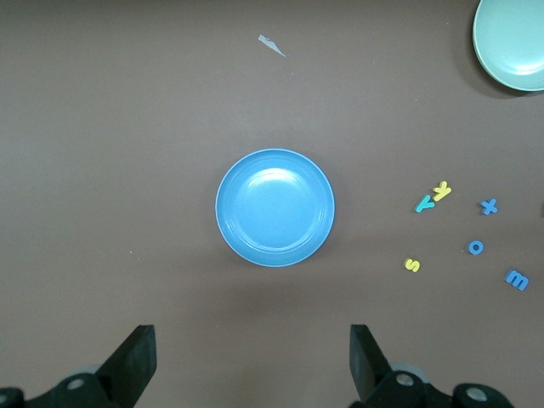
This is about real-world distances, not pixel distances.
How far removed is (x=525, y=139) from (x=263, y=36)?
0.481 metres

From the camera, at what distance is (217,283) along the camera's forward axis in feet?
1.921

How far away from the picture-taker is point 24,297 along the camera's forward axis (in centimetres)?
59.0

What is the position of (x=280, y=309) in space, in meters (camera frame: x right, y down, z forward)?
(0.010, 0.183, 0.590)

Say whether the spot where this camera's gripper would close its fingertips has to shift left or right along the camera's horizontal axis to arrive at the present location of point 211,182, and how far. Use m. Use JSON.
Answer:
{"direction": "left", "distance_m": 0.099}

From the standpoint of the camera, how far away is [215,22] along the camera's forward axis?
0.545 m

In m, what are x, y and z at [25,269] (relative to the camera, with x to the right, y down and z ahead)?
(-0.446, 0.111, 0.585)

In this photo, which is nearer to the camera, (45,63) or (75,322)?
(45,63)

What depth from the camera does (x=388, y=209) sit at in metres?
0.572

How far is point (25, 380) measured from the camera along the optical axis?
604 mm

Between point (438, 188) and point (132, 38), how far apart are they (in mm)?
577

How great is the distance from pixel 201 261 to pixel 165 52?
1.185ft

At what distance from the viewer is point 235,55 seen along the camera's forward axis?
21.63 inches

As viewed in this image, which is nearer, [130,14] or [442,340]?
[130,14]

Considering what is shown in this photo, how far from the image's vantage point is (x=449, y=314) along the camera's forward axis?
0.589 m

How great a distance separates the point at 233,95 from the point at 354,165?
23.7 cm

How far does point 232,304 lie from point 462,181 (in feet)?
1.503

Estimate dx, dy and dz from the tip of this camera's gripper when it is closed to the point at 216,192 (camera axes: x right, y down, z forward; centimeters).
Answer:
(-9.1, -8.9, 40.7)

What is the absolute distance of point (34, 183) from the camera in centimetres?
57.0

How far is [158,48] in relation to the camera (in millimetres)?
549

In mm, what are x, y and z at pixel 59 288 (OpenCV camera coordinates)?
(-387, 146, 588)

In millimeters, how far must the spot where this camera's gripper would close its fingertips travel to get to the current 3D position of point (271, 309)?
442

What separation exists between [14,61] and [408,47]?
0.663m

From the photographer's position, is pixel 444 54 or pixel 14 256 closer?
pixel 444 54

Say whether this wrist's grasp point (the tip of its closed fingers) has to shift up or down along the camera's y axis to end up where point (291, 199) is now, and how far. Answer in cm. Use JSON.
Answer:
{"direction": "up", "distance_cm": 7.7}
